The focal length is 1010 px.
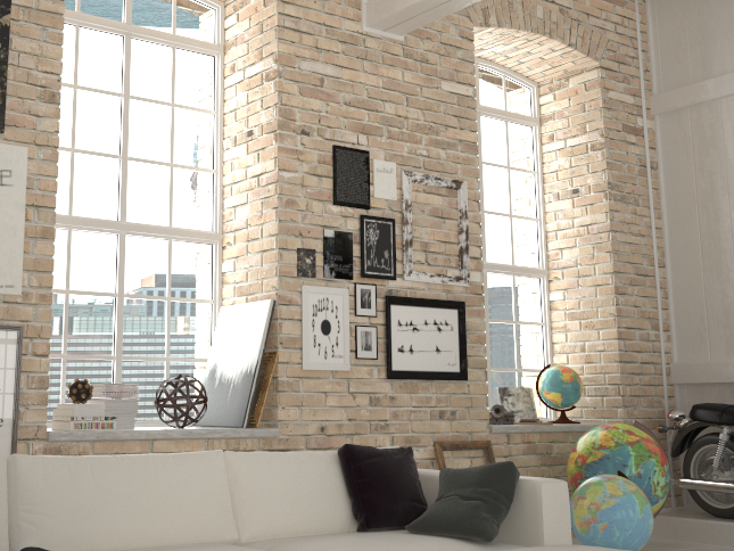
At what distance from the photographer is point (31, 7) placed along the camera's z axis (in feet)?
17.3

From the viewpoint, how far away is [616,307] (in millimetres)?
8156

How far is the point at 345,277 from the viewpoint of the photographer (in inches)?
254

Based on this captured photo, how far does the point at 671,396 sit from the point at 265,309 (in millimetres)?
3923

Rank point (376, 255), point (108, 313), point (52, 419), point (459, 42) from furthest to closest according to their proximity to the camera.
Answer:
1. point (459, 42)
2. point (376, 255)
3. point (108, 313)
4. point (52, 419)

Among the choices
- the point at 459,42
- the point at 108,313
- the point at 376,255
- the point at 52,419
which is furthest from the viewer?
the point at 459,42

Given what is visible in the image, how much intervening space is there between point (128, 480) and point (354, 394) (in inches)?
103

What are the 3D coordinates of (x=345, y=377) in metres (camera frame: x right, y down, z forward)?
(-0.14, 0.63, 6.38)

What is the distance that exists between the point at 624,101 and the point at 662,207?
935 millimetres

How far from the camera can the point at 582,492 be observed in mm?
5814

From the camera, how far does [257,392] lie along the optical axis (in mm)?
6043

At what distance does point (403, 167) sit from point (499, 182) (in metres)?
1.82

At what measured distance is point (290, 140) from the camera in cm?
630

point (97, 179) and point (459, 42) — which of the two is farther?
point (459, 42)

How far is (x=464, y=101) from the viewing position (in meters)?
7.35

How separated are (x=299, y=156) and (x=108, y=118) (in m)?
1.24

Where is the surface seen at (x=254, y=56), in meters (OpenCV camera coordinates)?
(-0.74, -1.43, 6.52)

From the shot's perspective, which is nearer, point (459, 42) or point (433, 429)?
point (433, 429)

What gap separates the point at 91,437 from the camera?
523 cm

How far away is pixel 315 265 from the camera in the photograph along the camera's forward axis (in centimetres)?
630

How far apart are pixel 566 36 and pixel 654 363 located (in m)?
2.69

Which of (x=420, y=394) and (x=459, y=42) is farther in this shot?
(x=459, y=42)

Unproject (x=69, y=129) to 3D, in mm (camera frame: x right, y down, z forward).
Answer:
(-1835, -901, 6092)
